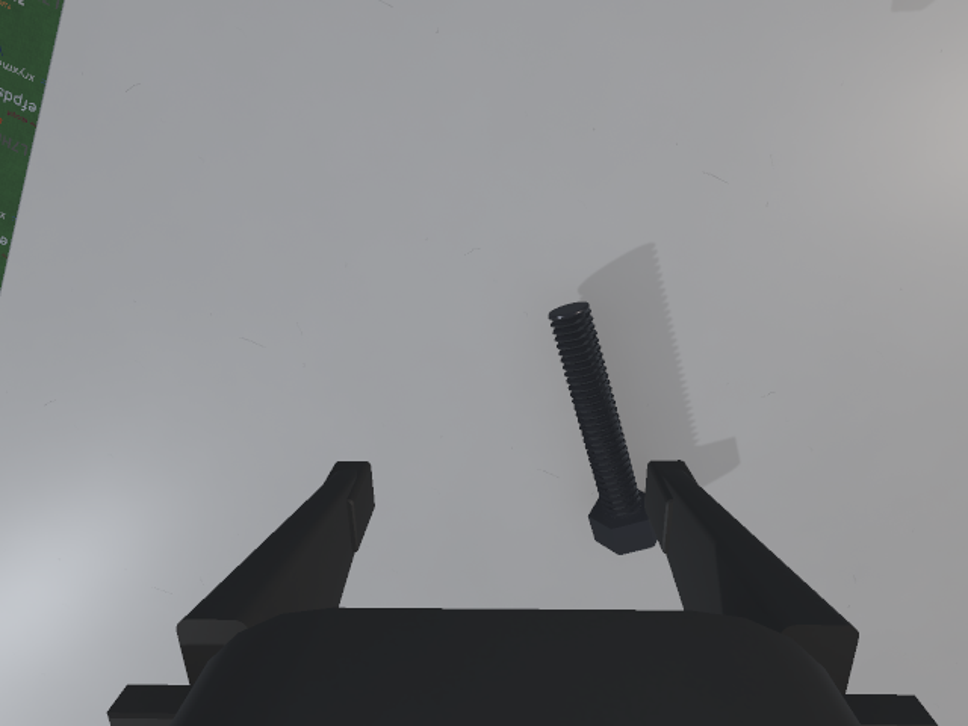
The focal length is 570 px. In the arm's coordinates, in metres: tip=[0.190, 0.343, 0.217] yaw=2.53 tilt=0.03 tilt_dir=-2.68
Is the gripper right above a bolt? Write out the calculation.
Bolt: pixel (601, 434)
Spot straight below the gripper: (502, 358)
Offset right in the image ≈ 0.045 m
Offset up in the image ≈ -0.032 m
Image right, in the arm's axes = (cos(yaw), sin(yaw)) = (cos(2.53), sin(2.53)) = (-0.819, 0.574)
Image up, in the arm's axes = (-sin(yaw), cos(yaw)) = (-0.574, -0.819)
Move = offset right · image right + offset up · image up = 0.045 · (-0.819, 0.574) + (-0.032) · (-0.574, -0.819) = (-0.018, 0.052) m
Goal = tip + move = (0.190, 0.343) + (-0.018, 0.052) = (0.172, 0.395) m
Length of the move = √((-0.018)² + 0.052²) = 0.055 m
Lined up (within 0.02 m)? 0.055 ≥ 0.02, so no
